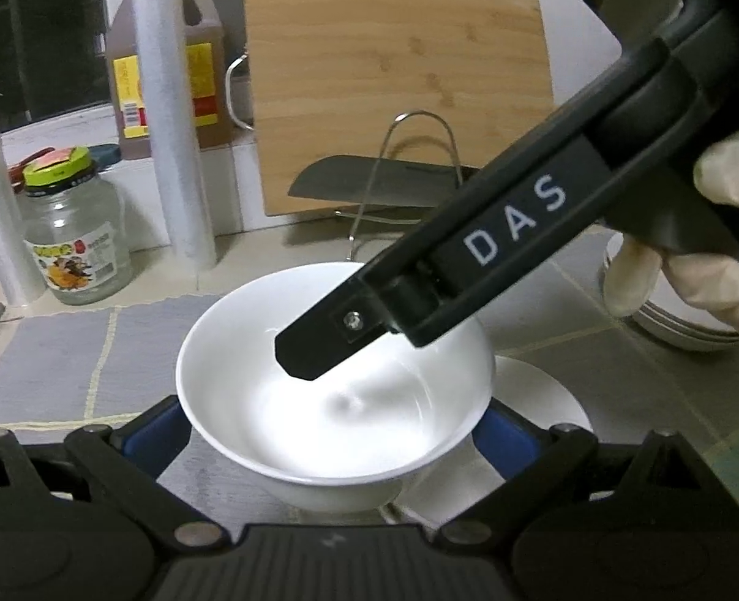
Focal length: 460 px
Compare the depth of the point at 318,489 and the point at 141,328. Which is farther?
Probably the point at 141,328.
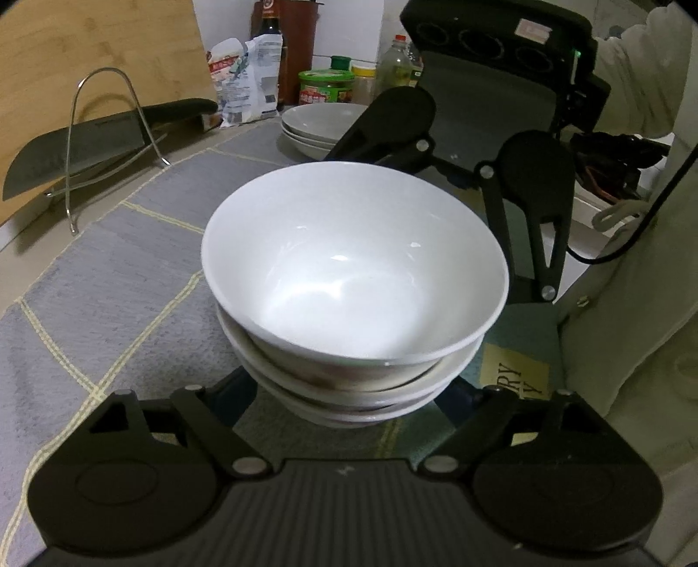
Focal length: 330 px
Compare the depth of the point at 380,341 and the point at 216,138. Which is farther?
Probably the point at 216,138.
